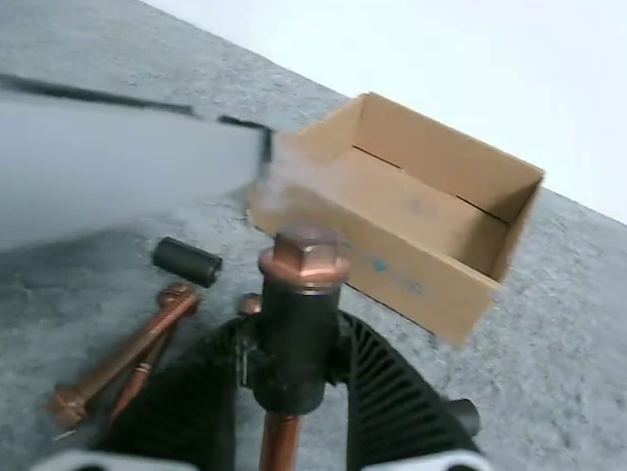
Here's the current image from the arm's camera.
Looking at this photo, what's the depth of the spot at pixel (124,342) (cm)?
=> approximately 20.6 cm
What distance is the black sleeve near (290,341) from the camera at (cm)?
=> approximately 10.0 cm
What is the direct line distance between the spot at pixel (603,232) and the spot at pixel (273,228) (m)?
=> approximately 0.288 m
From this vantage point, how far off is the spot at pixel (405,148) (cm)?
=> approximately 37.5 cm
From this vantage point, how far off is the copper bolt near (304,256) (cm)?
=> approximately 9.3 cm
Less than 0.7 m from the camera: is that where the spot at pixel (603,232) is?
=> yes
